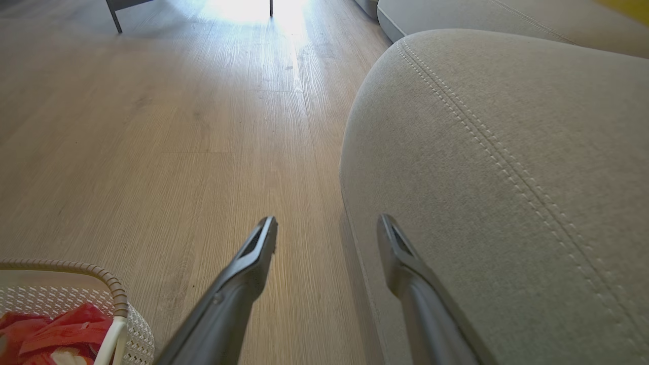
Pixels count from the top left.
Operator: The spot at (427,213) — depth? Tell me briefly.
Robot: Measured from the camera, the spot at (427,213) is 18.5 centimetres away.
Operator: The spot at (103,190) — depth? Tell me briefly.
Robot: Measured from the camera, the spot at (103,190) is 48.7 centimetres away.
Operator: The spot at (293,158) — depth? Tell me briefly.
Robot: Measured from the camera, the spot at (293,158) is 60.1 centimetres away.
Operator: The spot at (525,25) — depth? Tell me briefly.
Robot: Measured from the camera, the spot at (525,25) is 49.6 centimetres away.
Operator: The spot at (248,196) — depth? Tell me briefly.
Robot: Measured from the camera, the spot at (248,196) is 51.2 centimetres away.
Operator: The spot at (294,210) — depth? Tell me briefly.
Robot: Measured from the camera, the spot at (294,210) is 50.2 centimetres away.
